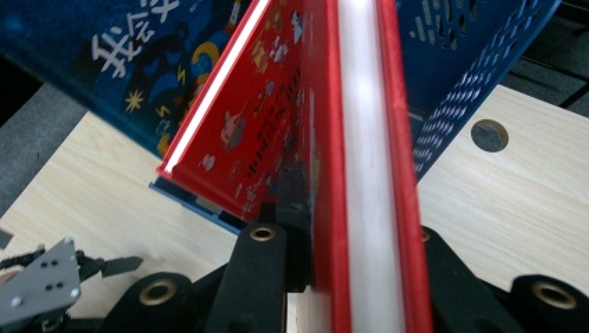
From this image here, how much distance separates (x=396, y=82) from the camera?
5.7 cm

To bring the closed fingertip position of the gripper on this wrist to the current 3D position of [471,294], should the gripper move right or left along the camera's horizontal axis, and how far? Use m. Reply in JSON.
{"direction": "right", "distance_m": 0.024}

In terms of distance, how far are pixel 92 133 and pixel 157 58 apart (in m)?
0.296

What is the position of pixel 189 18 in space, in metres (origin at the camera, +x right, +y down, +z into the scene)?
(-0.086, -0.123, 0.249)

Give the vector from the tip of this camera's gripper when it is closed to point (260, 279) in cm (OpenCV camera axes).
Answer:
(-1.6, 1.4, -5.2)

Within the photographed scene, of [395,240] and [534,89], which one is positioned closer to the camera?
[395,240]

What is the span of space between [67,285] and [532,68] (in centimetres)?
159.2

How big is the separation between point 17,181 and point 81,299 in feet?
3.516

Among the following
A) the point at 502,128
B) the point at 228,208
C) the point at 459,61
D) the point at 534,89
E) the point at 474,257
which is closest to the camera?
the point at 228,208

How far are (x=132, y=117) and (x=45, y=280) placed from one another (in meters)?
0.151

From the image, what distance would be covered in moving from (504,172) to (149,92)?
432 mm

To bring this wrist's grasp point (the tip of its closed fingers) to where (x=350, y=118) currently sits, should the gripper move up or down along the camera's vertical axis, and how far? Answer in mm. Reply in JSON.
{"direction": "up", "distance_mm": 17}

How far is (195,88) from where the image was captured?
0.980 feet

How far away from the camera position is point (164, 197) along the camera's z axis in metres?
0.417

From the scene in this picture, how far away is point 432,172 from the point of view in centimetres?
40.3

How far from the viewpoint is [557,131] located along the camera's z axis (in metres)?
0.409

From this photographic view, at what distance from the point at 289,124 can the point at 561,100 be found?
1.374m

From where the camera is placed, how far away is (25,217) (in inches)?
16.65

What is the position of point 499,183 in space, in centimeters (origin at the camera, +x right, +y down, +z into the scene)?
(27.0, 2.2, 39.2)

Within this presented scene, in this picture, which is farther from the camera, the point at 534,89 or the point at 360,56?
the point at 534,89

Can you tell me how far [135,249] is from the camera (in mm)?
399

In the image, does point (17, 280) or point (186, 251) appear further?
point (186, 251)

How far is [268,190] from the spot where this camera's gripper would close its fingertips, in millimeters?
196

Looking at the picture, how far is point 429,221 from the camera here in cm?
38.4

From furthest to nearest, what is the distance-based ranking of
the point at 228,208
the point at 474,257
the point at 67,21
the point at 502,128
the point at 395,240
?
the point at 502,128
the point at 474,257
the point at 228,208
the point at 67,21
the point at 395,240

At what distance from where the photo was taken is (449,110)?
0.959ft

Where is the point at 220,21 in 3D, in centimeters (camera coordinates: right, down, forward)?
(-7.0, -13.9, 28.6)
